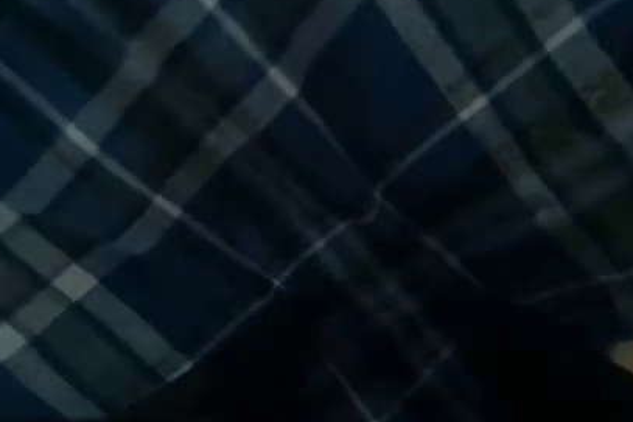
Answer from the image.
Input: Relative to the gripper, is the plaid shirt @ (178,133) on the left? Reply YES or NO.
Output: YES
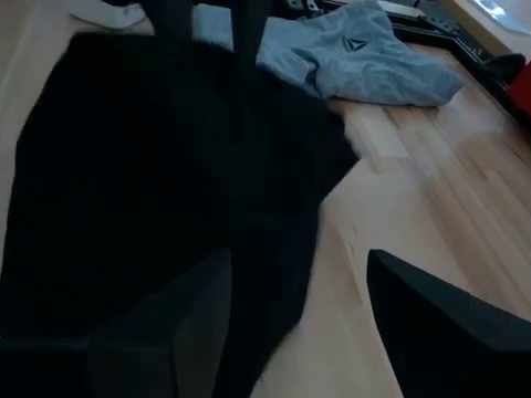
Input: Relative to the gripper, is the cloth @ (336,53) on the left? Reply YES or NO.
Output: NO
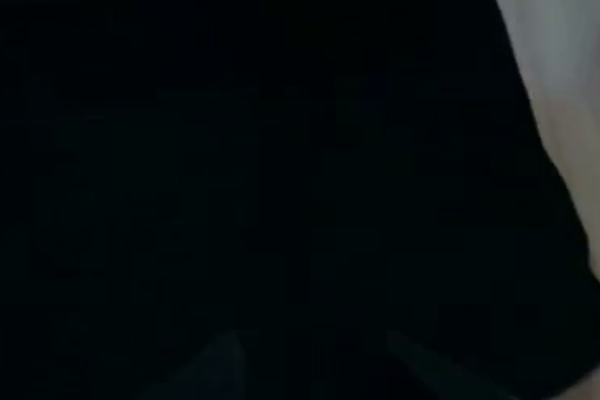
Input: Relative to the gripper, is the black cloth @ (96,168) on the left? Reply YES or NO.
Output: YES
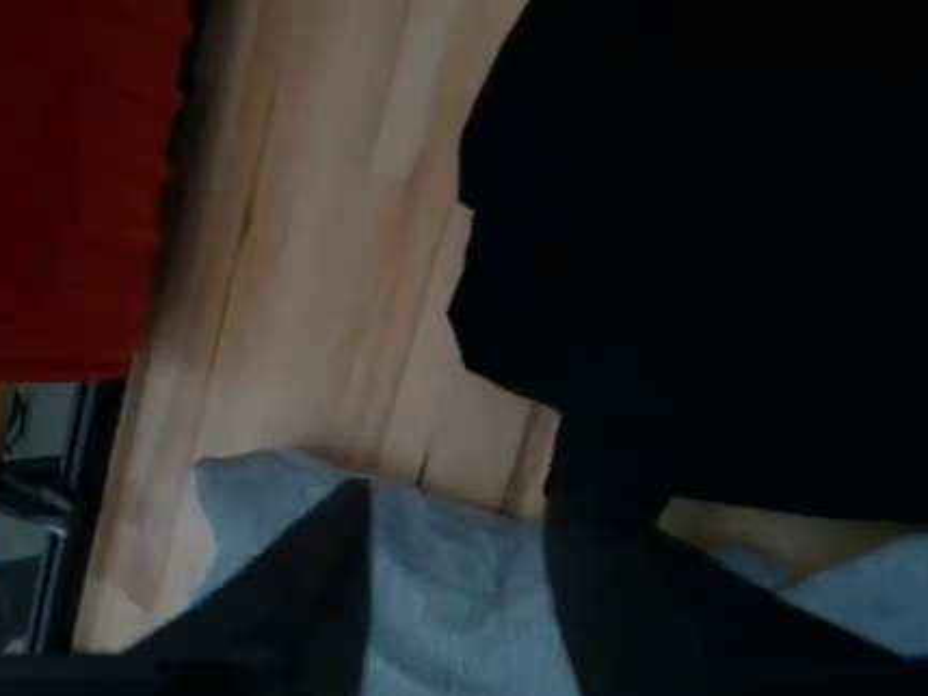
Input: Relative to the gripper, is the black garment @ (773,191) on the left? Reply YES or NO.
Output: NO
